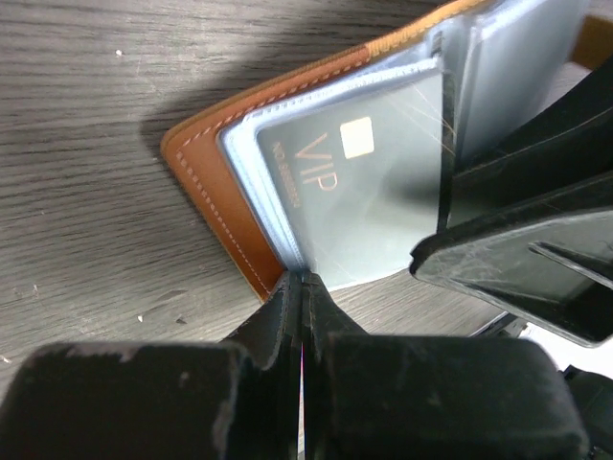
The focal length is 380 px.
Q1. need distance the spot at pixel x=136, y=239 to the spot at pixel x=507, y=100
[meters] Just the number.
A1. 0.126

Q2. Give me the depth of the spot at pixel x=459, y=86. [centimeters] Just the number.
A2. 10.8

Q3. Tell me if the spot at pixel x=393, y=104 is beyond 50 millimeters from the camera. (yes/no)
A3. yes

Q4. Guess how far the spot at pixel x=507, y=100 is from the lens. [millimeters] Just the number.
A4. 126

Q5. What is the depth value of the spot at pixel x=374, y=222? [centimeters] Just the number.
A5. 13.2

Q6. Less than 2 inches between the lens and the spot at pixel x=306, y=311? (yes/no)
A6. no

